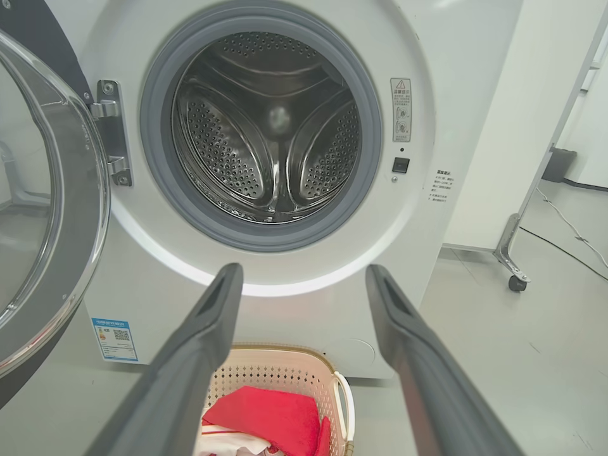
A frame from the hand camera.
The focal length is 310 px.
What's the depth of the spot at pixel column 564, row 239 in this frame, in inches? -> 60.0 inches
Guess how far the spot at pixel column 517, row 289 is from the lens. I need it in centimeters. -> 105.7 centimeters
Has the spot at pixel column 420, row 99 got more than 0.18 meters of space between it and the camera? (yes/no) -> Yes
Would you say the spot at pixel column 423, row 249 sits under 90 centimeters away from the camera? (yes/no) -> Yes
